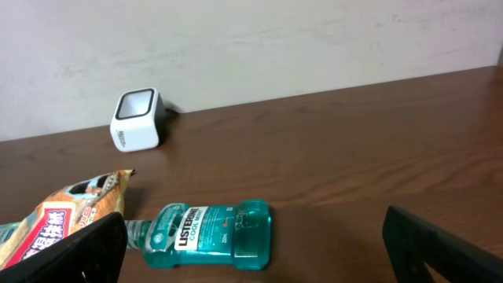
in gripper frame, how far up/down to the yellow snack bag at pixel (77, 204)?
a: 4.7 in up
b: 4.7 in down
b
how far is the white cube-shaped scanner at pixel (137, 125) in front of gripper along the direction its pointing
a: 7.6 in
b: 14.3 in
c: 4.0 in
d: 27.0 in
b
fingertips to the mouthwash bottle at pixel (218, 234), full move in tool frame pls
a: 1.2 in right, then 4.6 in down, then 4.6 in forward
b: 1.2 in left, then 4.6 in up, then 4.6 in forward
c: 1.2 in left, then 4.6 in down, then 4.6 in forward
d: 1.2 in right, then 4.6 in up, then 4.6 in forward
c
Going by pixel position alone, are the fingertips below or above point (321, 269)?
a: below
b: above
b
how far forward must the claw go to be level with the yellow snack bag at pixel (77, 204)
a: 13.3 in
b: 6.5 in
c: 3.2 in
b
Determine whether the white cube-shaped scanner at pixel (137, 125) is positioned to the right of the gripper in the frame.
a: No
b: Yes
a
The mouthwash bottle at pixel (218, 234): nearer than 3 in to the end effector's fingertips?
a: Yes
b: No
b
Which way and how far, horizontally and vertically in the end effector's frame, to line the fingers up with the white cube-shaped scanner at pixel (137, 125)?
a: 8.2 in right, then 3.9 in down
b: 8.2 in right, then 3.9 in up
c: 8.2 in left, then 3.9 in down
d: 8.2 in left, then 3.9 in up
c
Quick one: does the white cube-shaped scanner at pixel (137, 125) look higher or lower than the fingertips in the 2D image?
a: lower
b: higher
b
